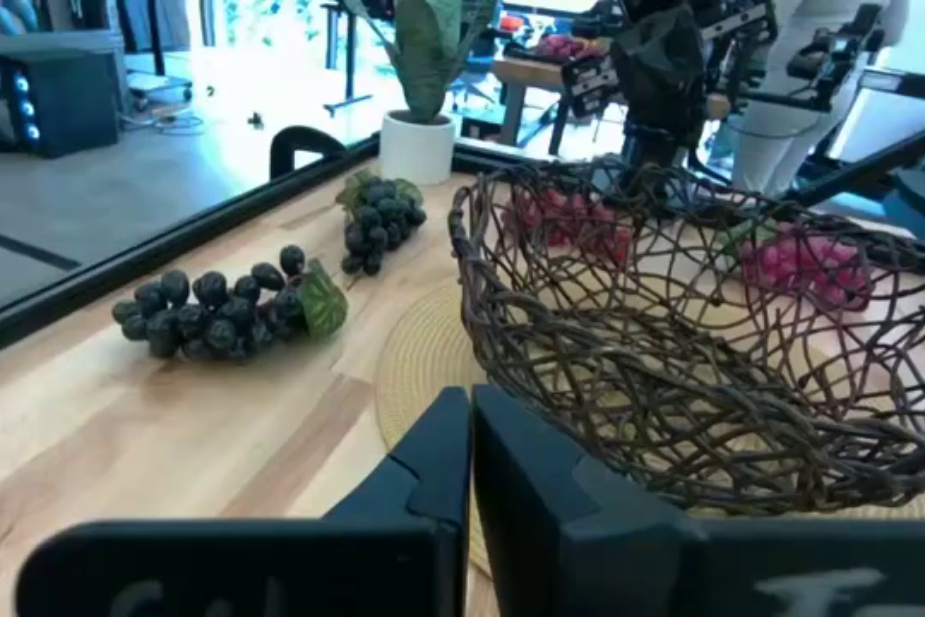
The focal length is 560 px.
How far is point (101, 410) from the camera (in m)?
0.317
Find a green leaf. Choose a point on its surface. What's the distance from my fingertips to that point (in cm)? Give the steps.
Where the fingertips would meet: at (468, 411), depth ≈ 11.0 cm
Green leaf: at (321, 297), depth ≈ 37.6 cm
Forward = object depth − fingertip depth = 37.6 − 11.0 = 26.6 cm
Right of the fingertips ≈ -7.5 cm
Down from the fingertips ≈ -3.0 cm
Distance = √(forward² + right² + down²) = √(26.6² + (-7.5)² + (-3.0)²) = 27.8 cm
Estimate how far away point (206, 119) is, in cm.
402.5
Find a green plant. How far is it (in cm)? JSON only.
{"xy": [429, 50], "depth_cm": 62.1}
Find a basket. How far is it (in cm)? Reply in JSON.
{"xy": [716, 326], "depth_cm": 43.2}
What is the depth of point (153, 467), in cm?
28.6
